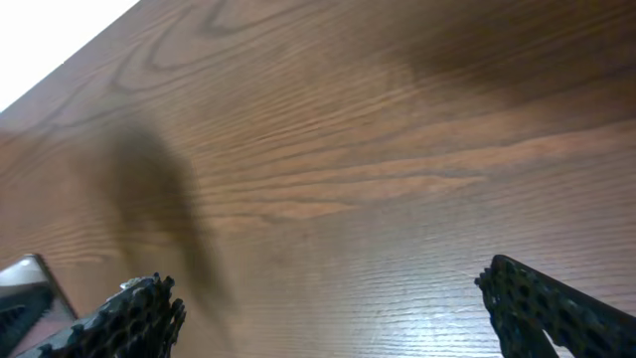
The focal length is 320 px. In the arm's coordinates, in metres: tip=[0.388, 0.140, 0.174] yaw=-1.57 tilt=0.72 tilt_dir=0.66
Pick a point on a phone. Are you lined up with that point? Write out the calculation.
Phone: at (36, 311)
Going straight down, the gripper lands at: (426, 245)
Error right in the image ≈ -0.262 m
Error up in the image ≈ -0.050 m
Image right, in the arm's axes = (cos(yaw), sin(yaw)) = (cos(-1.57), sin(-1.57)) = (0.001, -1.000)
Image up, in the arm's axes = (-sin(yaw), cos(yaw)) = (1.000, 0.001)
Move = error right × image right + error up × image up = -0.262 × (0.001, -1.000) + (-0.050) × (1.000, 0.001) = (-0.050, 0.262) m
New position = tip + move = (0.388, 0.140) + (-0.050, 0.262) = (0.338, 0.402) m
Length of the move = √((-0.050)² + 0.262²) = 0.267 m
Lined up (within 0.02 m)? 0.267 ≥ 0.02, so no
